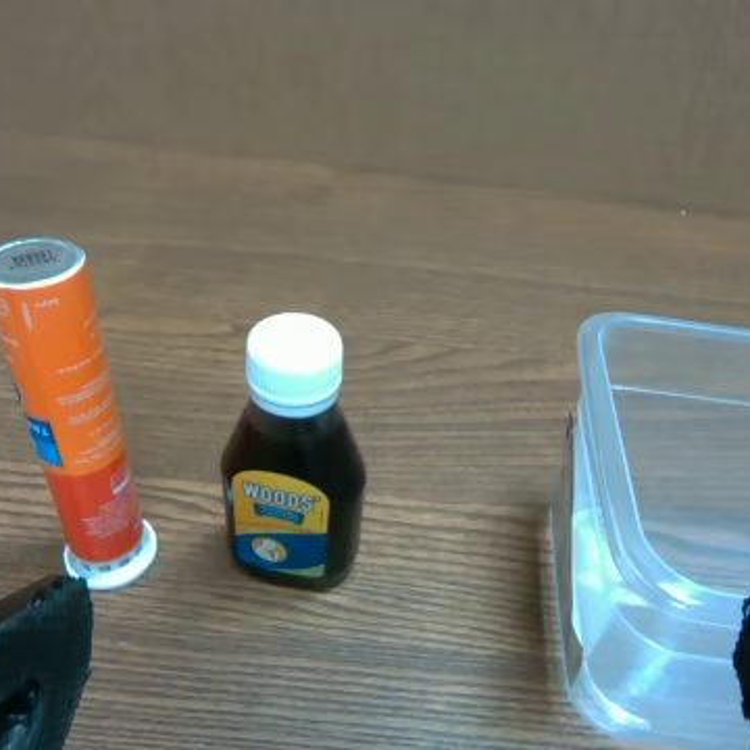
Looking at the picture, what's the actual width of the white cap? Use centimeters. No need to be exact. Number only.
3

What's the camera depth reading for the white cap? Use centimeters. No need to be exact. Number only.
20

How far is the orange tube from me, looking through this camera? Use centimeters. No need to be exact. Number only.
20

